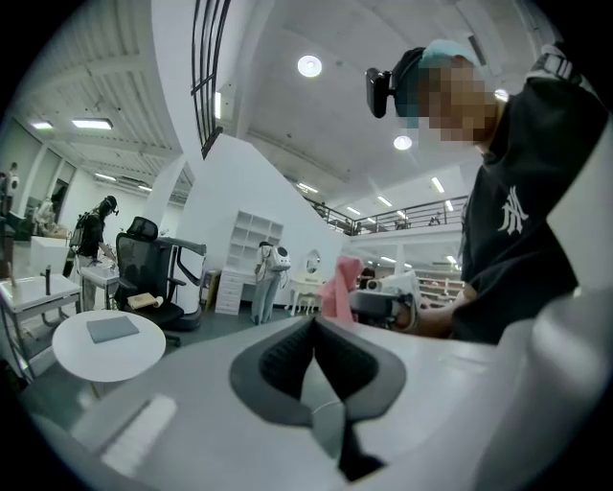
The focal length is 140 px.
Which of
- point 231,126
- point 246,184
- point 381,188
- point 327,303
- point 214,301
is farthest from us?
point 381,188

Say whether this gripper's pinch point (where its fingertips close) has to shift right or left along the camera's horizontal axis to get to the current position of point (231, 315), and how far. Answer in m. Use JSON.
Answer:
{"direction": "left", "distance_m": 1.424}

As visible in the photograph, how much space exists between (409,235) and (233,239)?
4757 mm

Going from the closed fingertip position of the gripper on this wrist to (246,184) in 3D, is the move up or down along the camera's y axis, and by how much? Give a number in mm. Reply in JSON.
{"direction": "up", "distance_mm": 1422}

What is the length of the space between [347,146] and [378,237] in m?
3.651

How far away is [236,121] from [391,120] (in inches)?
188.59

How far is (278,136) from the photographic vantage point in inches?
197.58

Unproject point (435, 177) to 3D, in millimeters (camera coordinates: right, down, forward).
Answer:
(4728, -2603, 4189)

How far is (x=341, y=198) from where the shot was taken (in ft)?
23.346

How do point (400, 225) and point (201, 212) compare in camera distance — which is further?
point (400, 225)

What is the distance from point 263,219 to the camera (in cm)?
297.8

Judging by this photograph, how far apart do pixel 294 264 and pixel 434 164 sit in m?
5.845

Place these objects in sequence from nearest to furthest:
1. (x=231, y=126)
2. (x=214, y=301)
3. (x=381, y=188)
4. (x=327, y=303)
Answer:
(x=327, y=303) → (x=214, y=301) → (x=231, y=126) → (x=381, y=188)

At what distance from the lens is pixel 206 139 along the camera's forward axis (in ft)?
8.007

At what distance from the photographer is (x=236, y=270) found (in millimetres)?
2438

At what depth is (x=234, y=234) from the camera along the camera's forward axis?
2.694m

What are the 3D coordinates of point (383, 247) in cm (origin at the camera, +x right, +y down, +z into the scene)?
(262.1, 6.9, 491.4)

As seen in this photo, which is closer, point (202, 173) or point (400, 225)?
point (202, 173)

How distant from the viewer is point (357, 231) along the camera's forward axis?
6.602 metres

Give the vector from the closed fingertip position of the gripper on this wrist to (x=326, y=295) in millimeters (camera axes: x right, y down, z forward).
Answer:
(9, 5, 53)

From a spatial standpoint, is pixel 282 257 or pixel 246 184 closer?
pixel 282 257

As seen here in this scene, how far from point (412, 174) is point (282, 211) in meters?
5.316

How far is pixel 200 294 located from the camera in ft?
6.567

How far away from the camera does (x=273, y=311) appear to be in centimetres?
299.1

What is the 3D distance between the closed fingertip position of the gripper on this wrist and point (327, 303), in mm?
53

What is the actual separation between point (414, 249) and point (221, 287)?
5248 mm

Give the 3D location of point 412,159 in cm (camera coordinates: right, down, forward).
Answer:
(364.4, -312.2, 411.9)
